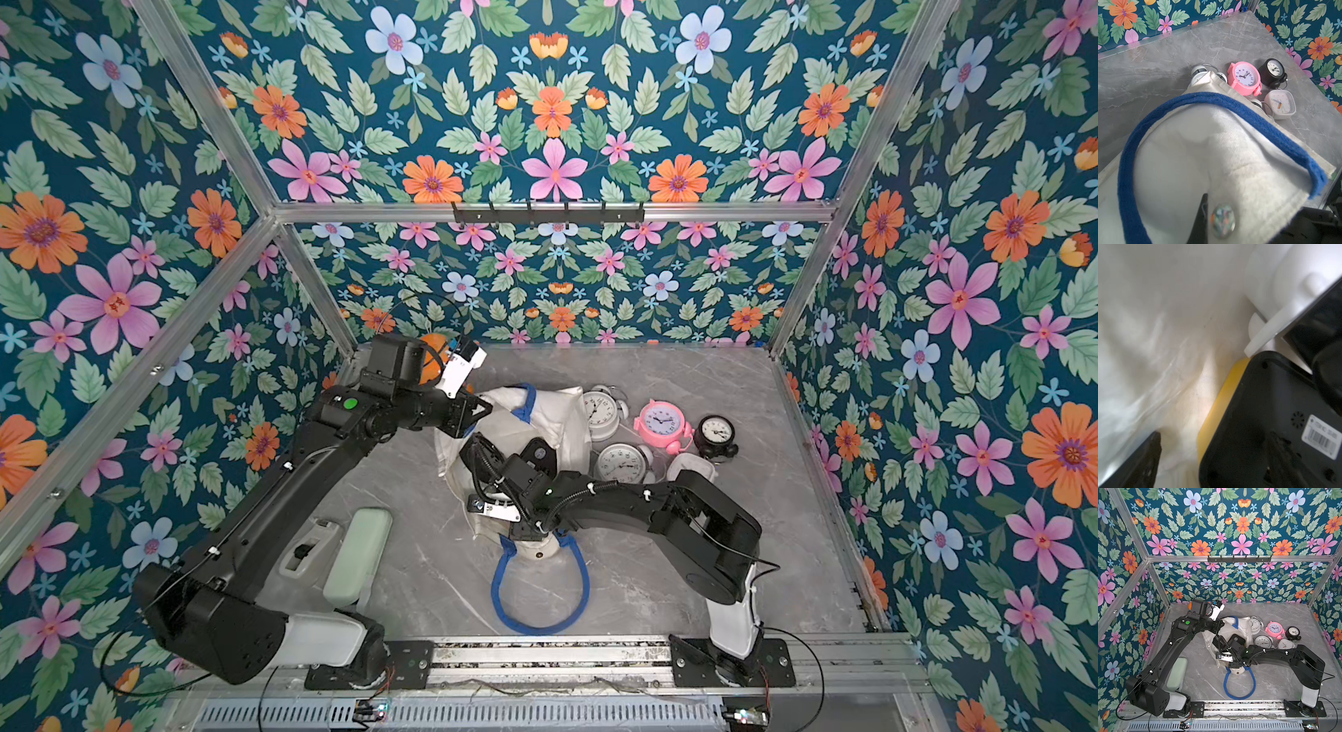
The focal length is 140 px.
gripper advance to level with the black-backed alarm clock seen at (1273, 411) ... 0.012m
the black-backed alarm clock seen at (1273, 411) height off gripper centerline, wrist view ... 0.012m up
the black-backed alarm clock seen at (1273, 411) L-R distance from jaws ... 0.046m right
